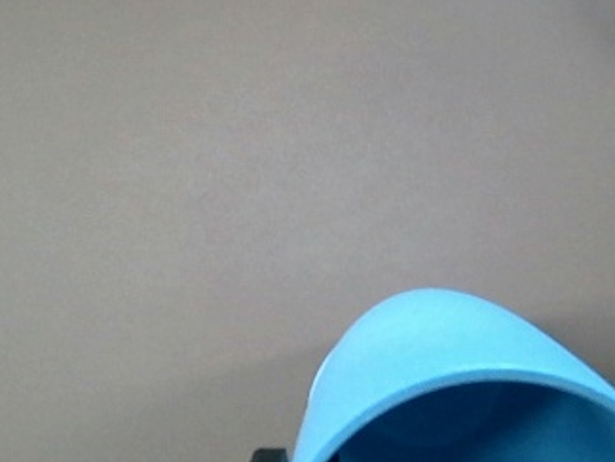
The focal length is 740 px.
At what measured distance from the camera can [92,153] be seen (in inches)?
15.73

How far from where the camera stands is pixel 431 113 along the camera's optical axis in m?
0.364

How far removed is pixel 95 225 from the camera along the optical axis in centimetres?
39.7

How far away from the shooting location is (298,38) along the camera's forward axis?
379mm

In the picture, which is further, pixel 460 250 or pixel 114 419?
pixel 114 419

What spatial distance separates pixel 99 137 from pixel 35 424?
0.157 m

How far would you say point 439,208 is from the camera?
36.1 cm

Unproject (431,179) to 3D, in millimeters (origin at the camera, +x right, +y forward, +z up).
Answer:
(62, 362, 25)

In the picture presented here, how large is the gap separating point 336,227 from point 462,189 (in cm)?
6.5

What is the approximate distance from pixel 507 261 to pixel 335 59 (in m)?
0.133

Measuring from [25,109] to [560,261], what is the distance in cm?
29.4

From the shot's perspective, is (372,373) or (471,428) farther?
(471,428)

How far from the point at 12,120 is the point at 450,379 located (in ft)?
1.168

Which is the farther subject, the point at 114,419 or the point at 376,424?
the point at 114,419

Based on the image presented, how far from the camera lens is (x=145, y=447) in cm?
38.6

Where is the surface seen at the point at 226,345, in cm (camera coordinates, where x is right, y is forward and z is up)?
(-4.1, 38.0, -5.8)

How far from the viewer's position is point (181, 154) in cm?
38.9

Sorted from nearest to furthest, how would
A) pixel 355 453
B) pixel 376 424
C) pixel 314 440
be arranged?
pixel 314 440
pixel 355 453
pixel 376 424

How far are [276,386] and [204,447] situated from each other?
50 mm

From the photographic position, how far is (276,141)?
379mm

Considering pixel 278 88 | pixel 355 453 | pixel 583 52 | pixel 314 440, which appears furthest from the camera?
pixel 278 88

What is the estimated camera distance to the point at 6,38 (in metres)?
0.413

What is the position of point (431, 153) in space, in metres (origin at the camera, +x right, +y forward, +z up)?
(0.062, 0.363, 0.039)
